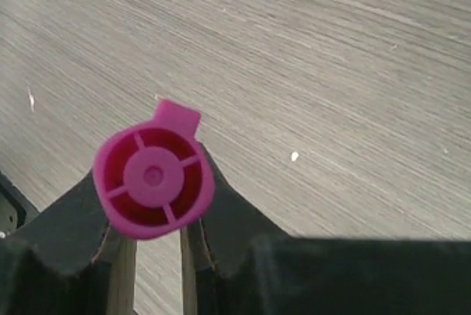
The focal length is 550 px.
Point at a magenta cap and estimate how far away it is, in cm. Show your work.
Position in the image: (154, 178)
Edge pixels: (142, 123), (165, 235)
Size in the image = √((165 − 142)² + (235 − 123)²) = 114 px
Actual size ≈ 1.7 cm
Distance = focal length × actual size / size in the image = 550 × 1.7 / 114 = 8.2 cm
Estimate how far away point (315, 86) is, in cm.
29.5
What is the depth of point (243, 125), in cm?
33.2
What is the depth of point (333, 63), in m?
0.285
